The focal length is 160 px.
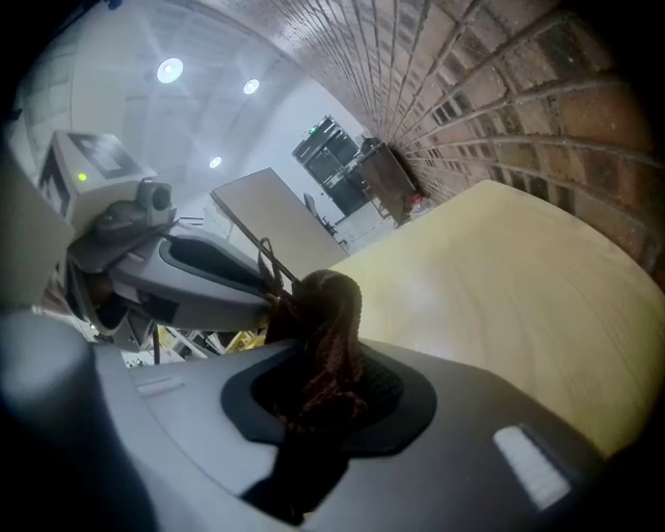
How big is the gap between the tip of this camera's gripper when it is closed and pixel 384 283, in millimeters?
224

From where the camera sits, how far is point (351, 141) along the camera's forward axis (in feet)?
13.520

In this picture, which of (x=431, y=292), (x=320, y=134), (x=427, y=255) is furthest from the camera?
(x=320, y=134)

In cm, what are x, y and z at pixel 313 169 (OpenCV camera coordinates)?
(-68.5, -306.6, 490.4)

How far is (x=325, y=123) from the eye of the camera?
3.935 m

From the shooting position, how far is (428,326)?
172 mm

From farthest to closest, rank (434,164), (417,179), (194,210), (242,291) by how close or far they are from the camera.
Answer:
(194,210)
(417,179)
(434,164)
(242,291)

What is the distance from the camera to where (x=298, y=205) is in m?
1.998

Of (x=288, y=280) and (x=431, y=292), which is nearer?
(x=431, y=292)

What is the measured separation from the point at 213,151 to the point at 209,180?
3.548ft

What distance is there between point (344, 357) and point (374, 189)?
1.875 m

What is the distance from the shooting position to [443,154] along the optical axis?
47.4 cm

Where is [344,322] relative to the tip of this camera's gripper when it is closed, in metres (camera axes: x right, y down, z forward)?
(0.013, -0.017, -0.020)

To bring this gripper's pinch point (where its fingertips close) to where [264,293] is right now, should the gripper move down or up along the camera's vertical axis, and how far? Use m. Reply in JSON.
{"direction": "up", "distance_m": 0.029}

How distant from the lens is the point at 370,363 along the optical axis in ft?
0.231

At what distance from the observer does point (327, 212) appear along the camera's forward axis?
16.724ft

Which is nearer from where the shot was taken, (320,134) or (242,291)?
(242,291)

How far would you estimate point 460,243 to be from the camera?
0.744 feet

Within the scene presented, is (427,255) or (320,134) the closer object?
(427,255)

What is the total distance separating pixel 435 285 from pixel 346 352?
200mm

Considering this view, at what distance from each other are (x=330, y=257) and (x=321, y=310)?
1.992 meters

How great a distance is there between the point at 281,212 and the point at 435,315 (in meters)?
1.873

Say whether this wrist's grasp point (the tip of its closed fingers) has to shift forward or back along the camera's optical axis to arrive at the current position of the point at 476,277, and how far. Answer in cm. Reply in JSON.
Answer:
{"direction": "forward", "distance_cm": 5.9}

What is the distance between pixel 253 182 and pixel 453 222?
1.995 meters

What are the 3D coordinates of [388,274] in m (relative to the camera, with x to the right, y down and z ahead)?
(0.113, 0.031, 0.314)

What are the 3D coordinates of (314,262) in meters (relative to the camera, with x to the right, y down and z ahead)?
(-0.230, 0.031, 1.877)

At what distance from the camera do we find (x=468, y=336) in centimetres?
12.7
